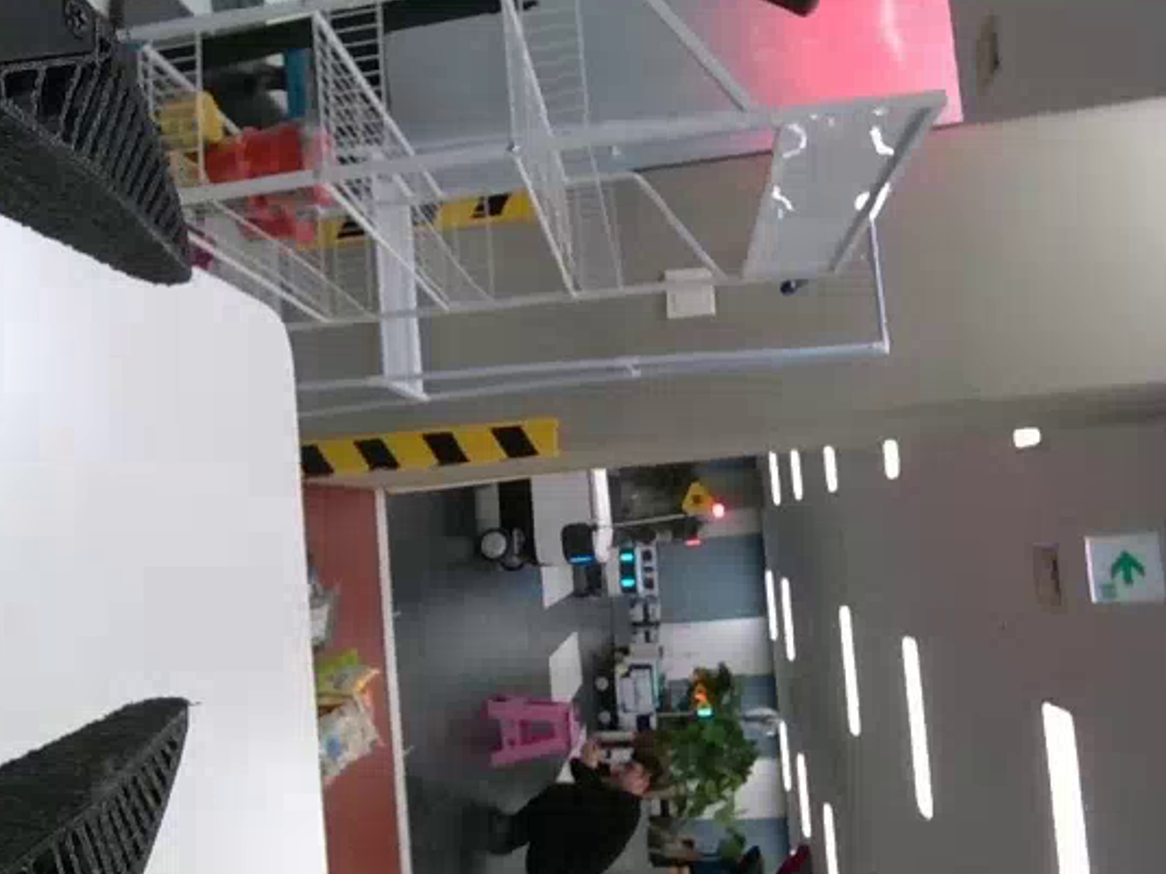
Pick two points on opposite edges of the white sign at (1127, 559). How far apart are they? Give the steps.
Real size ~ 22.3 cm
Edges: (1126, 535), (1131, 603)
Size in the image = sqrt((1131 - 1126)**2 + (603 - 535)**2) = 68 px
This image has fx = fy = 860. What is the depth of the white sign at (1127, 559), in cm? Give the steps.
Depth = focal length * real size / size in the image = 860 * 22.3 / 68 = 282.0 cm
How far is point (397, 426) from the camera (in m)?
2.273
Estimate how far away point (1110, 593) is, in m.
2.806
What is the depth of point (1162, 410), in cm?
235.0
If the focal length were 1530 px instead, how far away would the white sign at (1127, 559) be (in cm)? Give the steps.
Depth = focal length * real size / size in the image = 1530 * 22.3 / 68 = 501.8 cm
